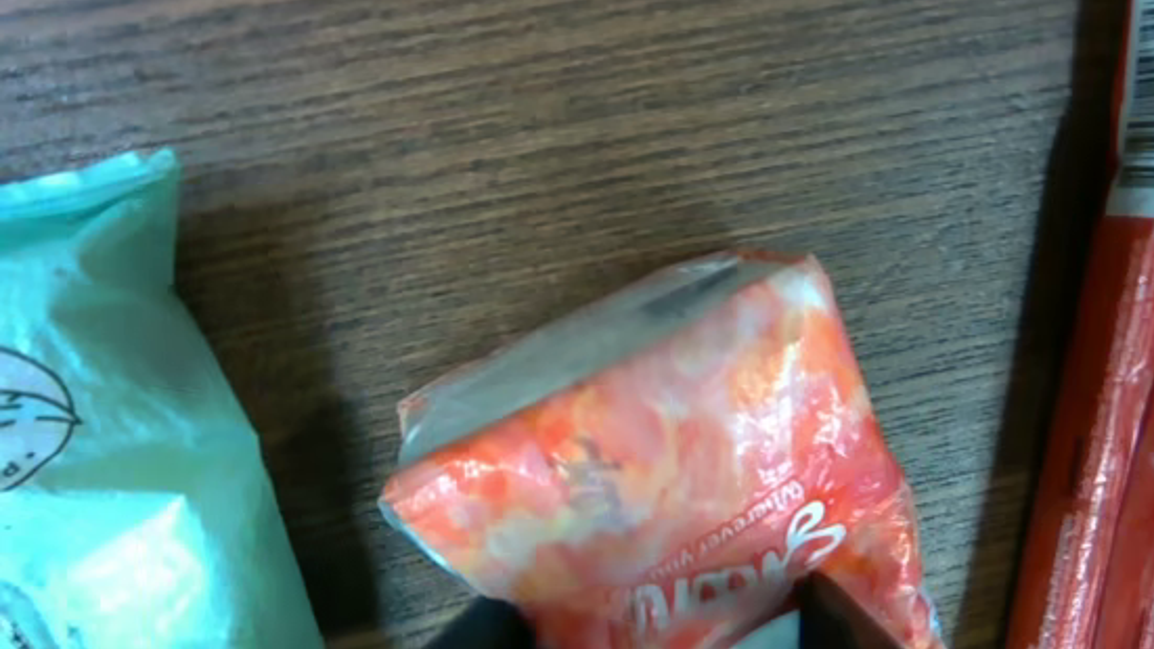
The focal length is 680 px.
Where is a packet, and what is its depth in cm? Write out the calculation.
Position in the image: (650, 467)
Edges: (511, 600), (887, 453)
Size in the image = √((887 - 511)² + (600 - 453)²) = 404 px
Actual size ≈ 4.8 cm
Depth = focal length × actual size / size in the image = 680 × 4.8 / 404 = 8.1 cm
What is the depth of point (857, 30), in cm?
9.2
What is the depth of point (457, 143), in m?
0.086
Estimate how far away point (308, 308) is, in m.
0.088
